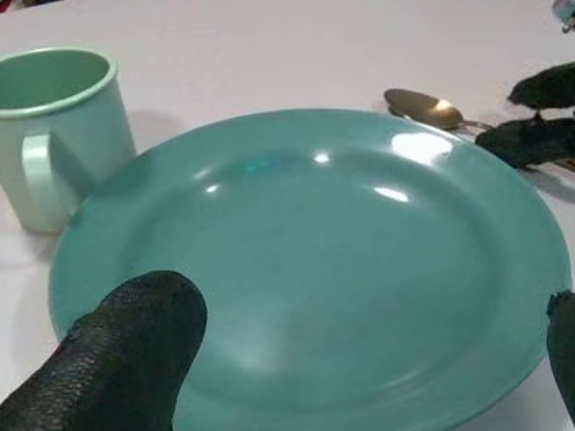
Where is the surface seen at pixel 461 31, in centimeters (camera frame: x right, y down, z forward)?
(16.4, -17.1, 51.6)

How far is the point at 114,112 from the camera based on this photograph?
30.1 centimetres

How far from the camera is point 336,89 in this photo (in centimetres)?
44.1

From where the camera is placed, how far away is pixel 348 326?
23.8 cm

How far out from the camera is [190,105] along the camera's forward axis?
433 millimetres

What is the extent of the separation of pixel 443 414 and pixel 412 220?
12.8 centimetres

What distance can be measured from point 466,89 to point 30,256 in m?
0.328

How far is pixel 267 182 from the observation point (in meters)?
0.321

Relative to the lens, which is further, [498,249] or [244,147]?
[244,147]

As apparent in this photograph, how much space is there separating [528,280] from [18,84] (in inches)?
11.41

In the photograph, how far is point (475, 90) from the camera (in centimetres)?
42.8

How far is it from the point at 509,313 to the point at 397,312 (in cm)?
4.8

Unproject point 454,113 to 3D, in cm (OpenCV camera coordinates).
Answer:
(11.8, -7.1, 38.4)

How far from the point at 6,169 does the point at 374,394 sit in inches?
8.47

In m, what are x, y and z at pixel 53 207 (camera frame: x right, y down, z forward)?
(-0.112, -0.003, 0.274)

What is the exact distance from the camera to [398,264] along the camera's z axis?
0.875 feet

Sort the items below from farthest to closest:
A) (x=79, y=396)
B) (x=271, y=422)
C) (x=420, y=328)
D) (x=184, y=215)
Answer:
(x=184, y=215) → (x=420, y=328) → (x=271, y=422) → (x=79, y=396)

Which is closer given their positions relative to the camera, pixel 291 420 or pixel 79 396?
pixel 79 396

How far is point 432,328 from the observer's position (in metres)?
0.230

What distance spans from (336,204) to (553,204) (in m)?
0.125

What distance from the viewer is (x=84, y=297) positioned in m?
0.239

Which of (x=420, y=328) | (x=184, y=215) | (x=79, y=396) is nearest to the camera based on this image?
(x=79, y=396)

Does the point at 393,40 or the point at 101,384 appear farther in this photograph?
the point at 393,40
